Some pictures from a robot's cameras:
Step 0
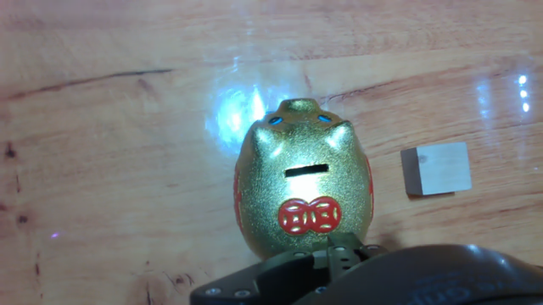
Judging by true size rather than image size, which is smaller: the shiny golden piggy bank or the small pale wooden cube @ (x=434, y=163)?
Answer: The small pale wooden cube
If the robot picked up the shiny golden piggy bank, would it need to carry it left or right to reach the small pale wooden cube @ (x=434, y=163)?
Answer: Right
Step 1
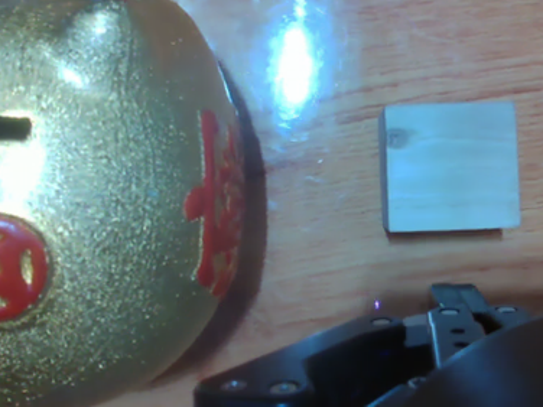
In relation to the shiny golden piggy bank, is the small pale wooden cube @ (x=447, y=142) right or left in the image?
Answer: Right
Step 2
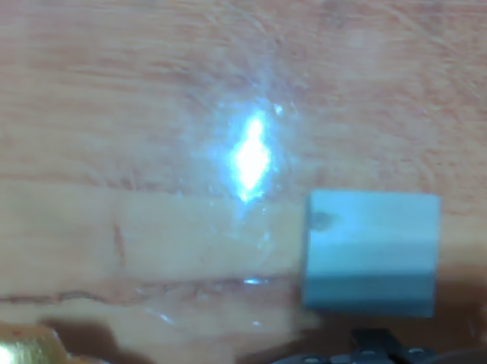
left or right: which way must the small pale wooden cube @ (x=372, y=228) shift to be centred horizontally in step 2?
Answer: Left
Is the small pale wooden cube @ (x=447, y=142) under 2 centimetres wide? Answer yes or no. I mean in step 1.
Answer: No
